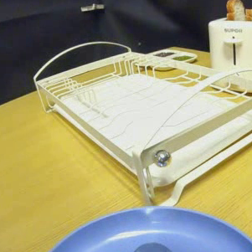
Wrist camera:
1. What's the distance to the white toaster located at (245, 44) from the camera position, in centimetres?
Roughly 44.3 centimetres.
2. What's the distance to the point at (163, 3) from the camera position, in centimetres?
Roughly 91.8 centimetres.
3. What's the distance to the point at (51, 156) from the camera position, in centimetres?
Roughly 42.8 centimetres.
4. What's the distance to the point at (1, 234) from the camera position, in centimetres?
Roughly 27.6 centimetres.
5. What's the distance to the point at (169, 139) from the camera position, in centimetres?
Roughly 25.8 centimetres.
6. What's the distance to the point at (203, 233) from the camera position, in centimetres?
Roughly 21.6 centimetres.
